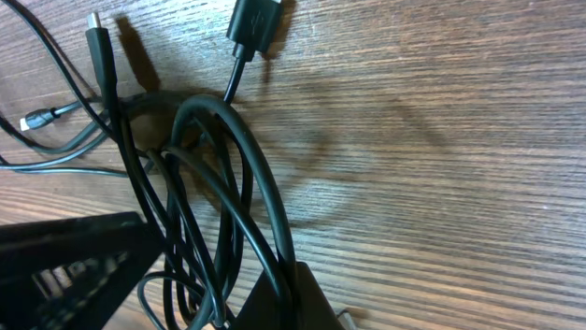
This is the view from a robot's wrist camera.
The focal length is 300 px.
So how far away from us is the spot at (500,55) in this picture? Answer: Approximately 0.088 meters.
how far away is the spot at (274,172) from the camera in this shot Answer: 0.138 meters or so.
Verify: the spot at (380,115) has smaller depth from the camera than the spot at (64,150). Answer: Yes
Estimate the camera's range to the spot at (328,29). Answer: Around 0.103 meters.
Is the separation between the spot at (492,240) and the camera under 0.08 meters? Answer: No
